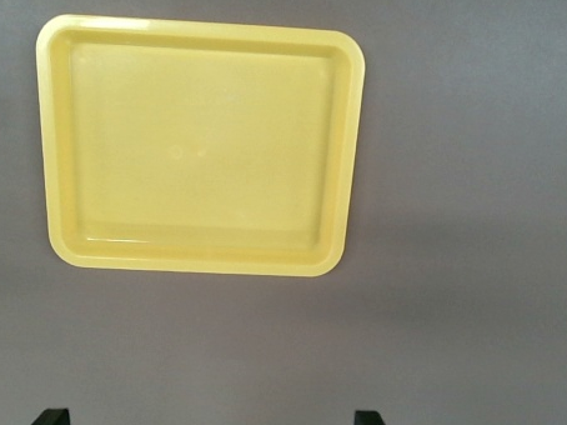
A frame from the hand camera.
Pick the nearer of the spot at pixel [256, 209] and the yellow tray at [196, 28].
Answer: I'd say the yellow tray at [196, 28].
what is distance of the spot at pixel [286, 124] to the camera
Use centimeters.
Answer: About 54.4 centimeters.
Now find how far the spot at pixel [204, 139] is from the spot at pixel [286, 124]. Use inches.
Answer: roughly 3.6 inches
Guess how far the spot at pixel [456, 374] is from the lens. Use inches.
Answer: It's about 25.2 inches away.
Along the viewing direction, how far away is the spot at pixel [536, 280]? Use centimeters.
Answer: Approximately 61.8 centimeters.
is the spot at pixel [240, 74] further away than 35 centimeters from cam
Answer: Yes
